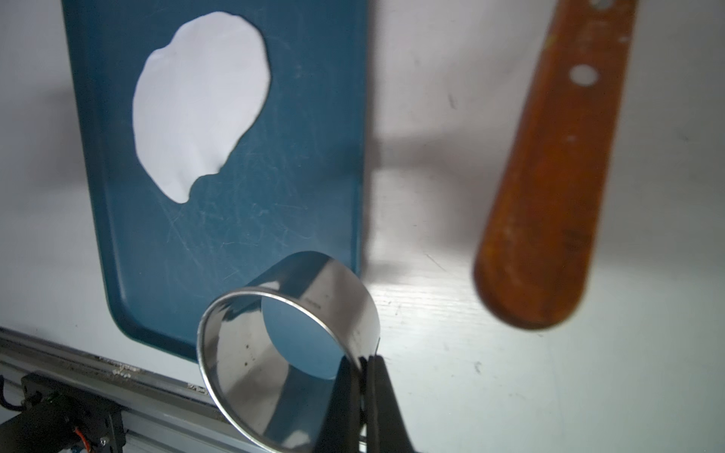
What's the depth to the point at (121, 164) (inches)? I'd estimate 9.1 inches.
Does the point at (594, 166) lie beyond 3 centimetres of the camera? yes
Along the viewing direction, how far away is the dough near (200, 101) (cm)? 18.8 centimetres from the camera.
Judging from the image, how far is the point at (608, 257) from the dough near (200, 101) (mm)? Roughly 275 millimetres in a straight line.
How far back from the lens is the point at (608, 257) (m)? It's about 0.133 metres away.
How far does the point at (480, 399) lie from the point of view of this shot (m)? 0.166 metres or so.
